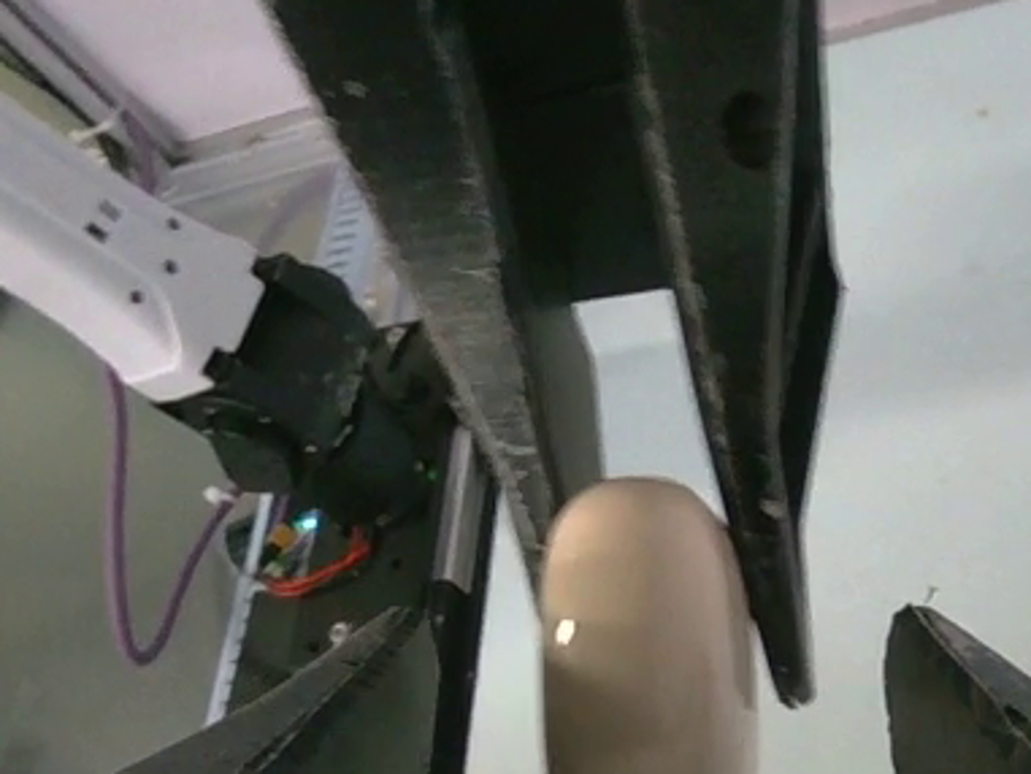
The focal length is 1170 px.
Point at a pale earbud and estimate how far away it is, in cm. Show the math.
Location: (650, 672)
Edge pixels: (543, 693), (754, 688)
Size in pixels = sqrt((754 - 543)^2 + (693 - 688)^2) = 211 px
True size ≈ 2.6 cm
Depth = focal length * true size / size in pixels = 1170 * 2.6 / 211 = 14.4 cm
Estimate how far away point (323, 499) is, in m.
0.561
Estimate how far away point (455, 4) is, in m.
0.145
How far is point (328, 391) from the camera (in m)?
0.497
